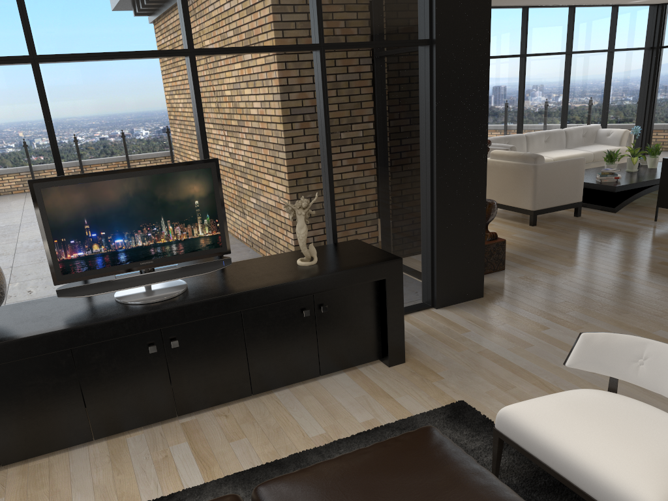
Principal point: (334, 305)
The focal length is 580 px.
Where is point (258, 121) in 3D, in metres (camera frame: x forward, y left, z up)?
(3.78, 0.50, 1.21)

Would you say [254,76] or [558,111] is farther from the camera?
[558,111]

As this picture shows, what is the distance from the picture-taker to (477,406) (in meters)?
3.33

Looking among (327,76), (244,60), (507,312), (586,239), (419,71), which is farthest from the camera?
(586,239)

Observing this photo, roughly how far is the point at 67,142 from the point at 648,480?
132 inches

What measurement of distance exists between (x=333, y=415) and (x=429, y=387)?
0.65 metres

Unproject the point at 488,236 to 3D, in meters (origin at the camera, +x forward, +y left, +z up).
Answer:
(5.47, -1.47, 0.66)

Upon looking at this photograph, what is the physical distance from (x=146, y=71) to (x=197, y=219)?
37.6 inches

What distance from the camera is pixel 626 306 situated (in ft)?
14.9

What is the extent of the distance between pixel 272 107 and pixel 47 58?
4.36 ft

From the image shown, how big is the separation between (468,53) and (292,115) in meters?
1.41

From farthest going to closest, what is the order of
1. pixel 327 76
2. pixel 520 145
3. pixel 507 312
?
pixel 520 145, pixel 507 312, pixel 327 76

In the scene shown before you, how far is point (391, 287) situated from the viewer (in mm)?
3671

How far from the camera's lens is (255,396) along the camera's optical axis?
3.62 metres

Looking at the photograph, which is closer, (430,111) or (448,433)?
(448,433)

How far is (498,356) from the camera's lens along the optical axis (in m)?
3.90

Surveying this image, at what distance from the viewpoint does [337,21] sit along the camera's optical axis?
12.5 feet

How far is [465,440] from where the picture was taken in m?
3.00

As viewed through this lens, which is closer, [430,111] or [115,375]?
[115,375]

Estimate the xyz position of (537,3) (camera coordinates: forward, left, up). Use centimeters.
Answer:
(874, -309, 459)

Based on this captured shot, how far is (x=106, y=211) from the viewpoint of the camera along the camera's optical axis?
3.09 m

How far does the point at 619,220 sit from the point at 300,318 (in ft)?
17.3

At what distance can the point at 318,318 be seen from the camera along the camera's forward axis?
360 centimetres
